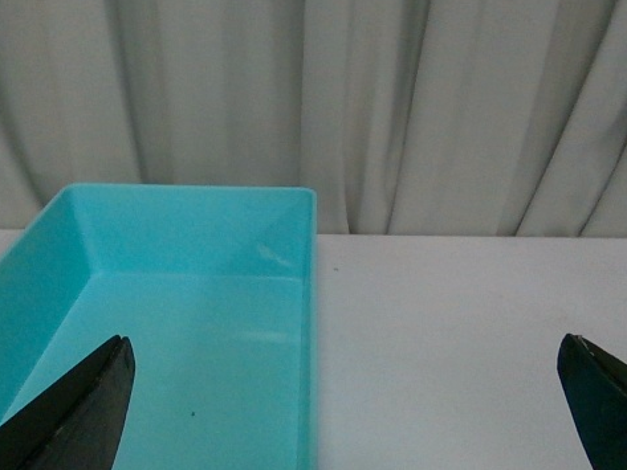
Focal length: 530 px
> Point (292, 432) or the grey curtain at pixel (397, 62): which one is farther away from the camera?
grey curtain at pixel (397, 62)
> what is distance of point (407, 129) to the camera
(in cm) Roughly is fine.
56
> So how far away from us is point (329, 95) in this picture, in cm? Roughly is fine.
52
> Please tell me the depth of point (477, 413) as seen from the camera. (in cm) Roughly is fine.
42
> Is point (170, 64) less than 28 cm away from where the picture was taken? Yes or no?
no
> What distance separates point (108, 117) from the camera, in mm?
524
